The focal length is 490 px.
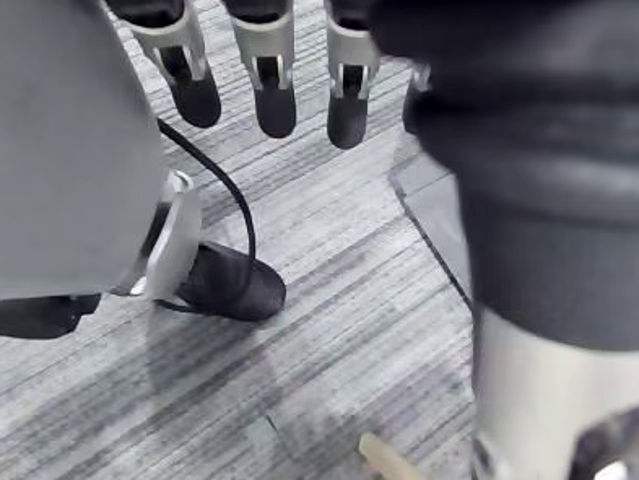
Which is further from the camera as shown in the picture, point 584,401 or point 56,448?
point 56,448

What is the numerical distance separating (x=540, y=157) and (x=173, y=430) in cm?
53.3

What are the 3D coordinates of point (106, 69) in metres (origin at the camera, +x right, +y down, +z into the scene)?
(-0.049, -0.040, 0.115)

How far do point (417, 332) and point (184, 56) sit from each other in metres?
0.489

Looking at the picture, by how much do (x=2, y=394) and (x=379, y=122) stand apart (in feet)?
1.639

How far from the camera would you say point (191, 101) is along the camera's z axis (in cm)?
18.5

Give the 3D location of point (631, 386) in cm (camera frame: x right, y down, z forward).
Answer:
(4.4, 2.0, 6.8)

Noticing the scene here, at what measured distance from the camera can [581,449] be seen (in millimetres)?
79

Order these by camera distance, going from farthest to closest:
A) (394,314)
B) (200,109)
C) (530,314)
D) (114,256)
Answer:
(394,314), (200,109), (114,256), (530,314)

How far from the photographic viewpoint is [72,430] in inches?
19.48

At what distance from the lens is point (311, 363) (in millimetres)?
555

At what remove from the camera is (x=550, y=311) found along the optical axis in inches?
2.46

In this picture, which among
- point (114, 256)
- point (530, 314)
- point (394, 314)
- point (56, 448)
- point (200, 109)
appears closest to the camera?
point (530, 314)

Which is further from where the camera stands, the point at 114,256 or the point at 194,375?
the point at 194,375

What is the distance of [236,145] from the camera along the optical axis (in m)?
0.575

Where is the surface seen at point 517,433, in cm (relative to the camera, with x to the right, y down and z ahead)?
(3.3, 3.2, 8.1)

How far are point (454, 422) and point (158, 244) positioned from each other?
0.453 m

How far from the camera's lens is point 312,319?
563 millimetres

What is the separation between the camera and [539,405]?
7.6cm

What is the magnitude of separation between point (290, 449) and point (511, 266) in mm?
525

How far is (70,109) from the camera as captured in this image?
107 millimetres

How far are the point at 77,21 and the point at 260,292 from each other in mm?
417

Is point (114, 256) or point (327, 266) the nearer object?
point (114, 256)
